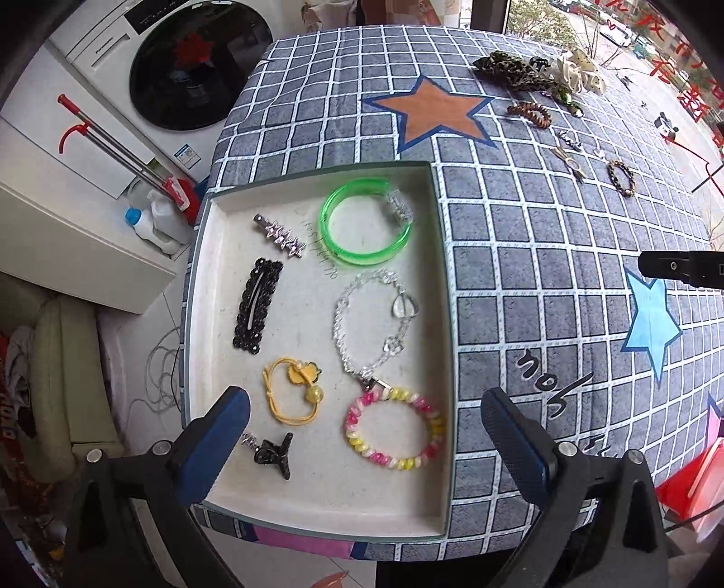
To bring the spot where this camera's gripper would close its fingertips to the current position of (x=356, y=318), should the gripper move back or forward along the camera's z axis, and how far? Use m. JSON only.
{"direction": "forward", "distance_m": 0.086}

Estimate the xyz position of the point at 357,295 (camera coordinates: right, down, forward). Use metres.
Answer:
(-0.005, -0.011, 0.220)

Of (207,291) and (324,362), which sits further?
(207,291)

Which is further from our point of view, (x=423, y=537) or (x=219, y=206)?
(x=219, y=206)

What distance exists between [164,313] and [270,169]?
37.40 inches

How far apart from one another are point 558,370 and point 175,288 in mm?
1163

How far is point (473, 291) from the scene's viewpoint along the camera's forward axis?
0.696ft

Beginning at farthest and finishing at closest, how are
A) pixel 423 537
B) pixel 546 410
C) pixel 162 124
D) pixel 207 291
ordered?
pixel 162 124
pixel 207 291
pixel 546 410
pixel 423 537

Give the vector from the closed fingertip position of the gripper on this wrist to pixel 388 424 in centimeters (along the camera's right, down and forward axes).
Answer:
(1.8, 5.2, 6.8)

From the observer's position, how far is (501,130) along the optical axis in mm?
238

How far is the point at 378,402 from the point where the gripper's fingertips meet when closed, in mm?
81

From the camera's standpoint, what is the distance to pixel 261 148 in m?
0.274

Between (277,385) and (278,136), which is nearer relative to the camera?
(277,385)

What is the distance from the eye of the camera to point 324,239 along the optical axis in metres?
0.219

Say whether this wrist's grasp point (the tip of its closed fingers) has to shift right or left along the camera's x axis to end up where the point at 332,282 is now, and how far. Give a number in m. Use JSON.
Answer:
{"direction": "left", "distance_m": 0.026}

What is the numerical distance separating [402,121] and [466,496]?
14.51 inches

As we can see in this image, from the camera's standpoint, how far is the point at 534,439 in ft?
0.213

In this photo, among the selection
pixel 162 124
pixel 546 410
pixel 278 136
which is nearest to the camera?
pixel 546 410

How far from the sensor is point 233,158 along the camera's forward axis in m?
0.267

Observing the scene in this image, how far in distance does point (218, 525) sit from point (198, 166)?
3.798ft

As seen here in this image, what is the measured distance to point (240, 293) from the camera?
0.779ft

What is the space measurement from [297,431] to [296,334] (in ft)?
0.260

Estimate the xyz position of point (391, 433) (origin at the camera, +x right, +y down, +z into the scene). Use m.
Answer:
(0.020, 0.095, 0.197)

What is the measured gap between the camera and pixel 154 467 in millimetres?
51

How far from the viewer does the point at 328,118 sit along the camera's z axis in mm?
268

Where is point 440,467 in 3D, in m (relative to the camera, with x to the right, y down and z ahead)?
(0.059, 0.123, 0.185)

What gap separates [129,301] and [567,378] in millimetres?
1261
